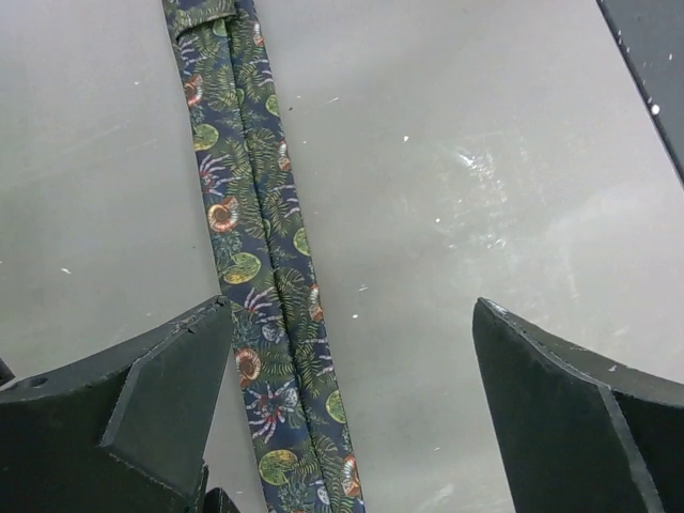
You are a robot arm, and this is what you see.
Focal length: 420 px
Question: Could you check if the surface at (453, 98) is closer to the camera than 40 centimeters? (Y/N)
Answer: Y.

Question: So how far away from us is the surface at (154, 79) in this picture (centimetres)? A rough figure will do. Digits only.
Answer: 30

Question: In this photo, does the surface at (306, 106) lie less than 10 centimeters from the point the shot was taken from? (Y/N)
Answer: N.

